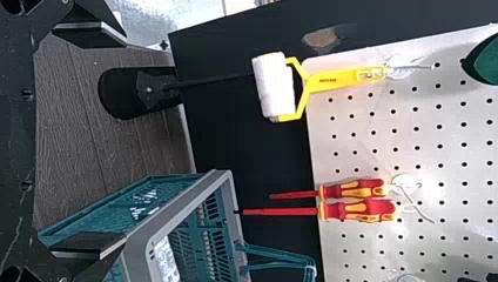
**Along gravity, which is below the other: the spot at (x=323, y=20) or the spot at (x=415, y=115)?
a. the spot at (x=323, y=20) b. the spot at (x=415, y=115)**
a

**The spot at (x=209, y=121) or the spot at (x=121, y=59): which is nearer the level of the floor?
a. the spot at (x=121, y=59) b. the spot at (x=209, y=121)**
a

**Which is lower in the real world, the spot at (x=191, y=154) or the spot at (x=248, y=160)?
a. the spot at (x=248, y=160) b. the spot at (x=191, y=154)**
b

